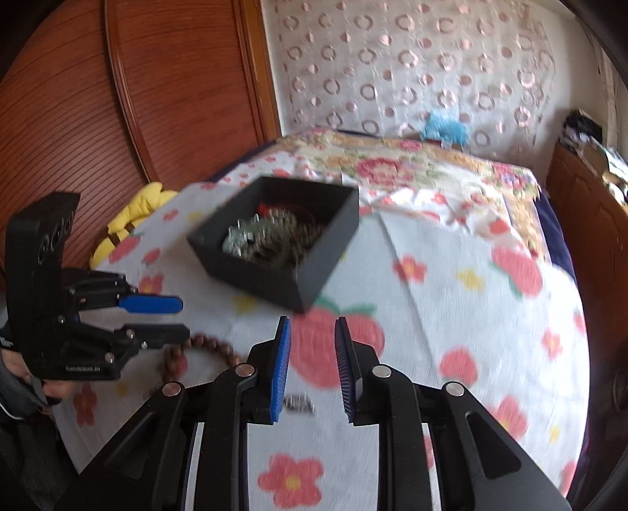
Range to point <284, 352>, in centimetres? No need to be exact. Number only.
10
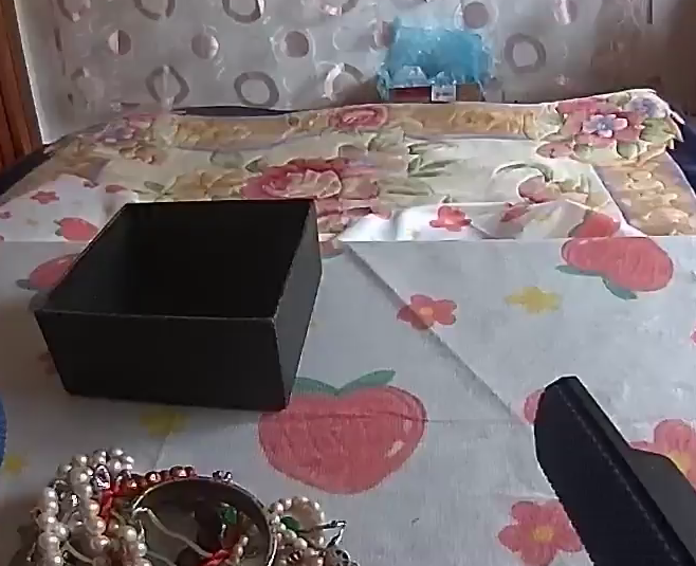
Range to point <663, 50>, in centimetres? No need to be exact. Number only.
198
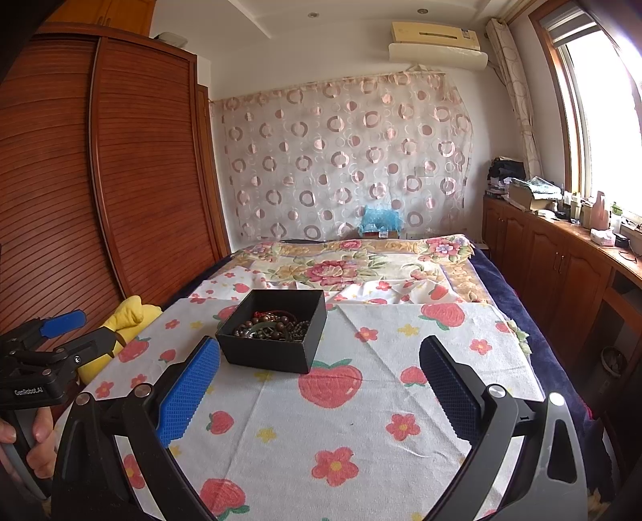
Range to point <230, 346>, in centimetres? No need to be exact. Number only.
31
